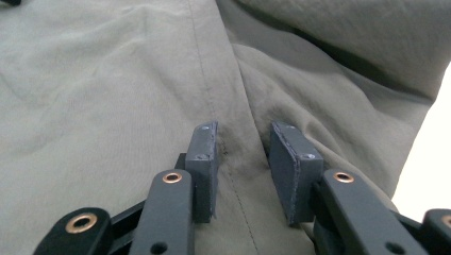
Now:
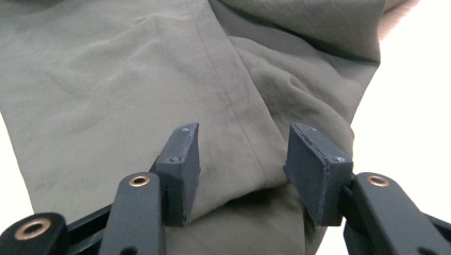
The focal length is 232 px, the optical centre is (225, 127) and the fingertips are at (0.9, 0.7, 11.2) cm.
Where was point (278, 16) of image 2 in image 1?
[306, 17]
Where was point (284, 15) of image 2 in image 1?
[316, 16]
